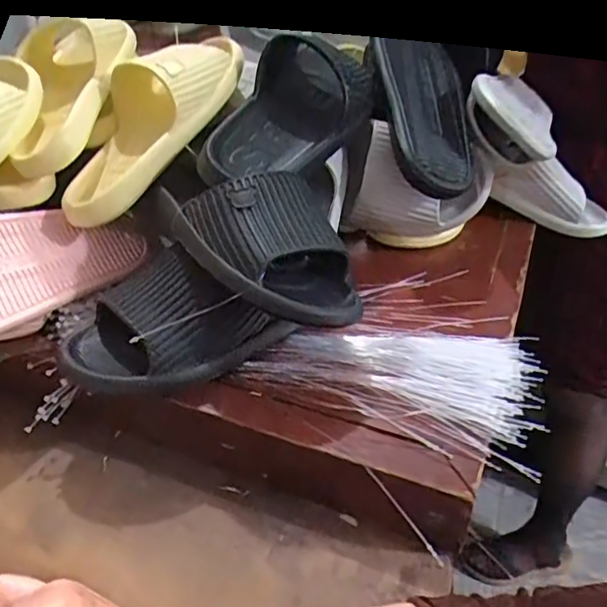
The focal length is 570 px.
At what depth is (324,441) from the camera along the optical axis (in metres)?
0.418

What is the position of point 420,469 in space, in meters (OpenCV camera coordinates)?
(0.082, 0.116, 0.402)

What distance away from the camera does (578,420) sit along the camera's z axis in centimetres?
99.7

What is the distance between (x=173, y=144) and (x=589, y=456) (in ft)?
3.177

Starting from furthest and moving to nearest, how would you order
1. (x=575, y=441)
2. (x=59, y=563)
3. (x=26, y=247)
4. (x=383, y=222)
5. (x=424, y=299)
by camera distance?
(x=575, y=441), (x=383, y=222), (x=424, y=299), (x=26, y=247), (x=59, y=563)

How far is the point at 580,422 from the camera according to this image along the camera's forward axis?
3.285 feet

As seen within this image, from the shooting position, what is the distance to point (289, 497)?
1.480 ft

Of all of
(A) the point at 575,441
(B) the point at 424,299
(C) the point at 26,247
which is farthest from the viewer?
(A) the point at 575,441

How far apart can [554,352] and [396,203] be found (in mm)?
427

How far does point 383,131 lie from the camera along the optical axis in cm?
57.6

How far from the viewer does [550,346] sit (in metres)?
0.865

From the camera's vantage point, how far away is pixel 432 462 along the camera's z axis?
40.5 cm

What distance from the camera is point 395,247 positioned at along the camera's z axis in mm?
649

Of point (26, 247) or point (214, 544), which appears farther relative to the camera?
point (26, 247)

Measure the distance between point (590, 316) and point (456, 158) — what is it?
423 mm

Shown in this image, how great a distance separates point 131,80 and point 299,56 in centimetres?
16.3

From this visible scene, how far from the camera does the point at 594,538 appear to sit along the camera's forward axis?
1326mm

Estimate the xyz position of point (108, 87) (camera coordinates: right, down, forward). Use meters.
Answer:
(-0.188, -0.208, 0.553)

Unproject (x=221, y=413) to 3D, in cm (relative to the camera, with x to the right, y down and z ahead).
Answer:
(-6.3, 8.5, 44.3)

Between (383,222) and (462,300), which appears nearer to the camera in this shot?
(462,300)

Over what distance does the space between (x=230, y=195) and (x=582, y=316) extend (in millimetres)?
613

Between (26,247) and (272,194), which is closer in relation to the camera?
(272,194)

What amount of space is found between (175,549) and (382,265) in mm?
372
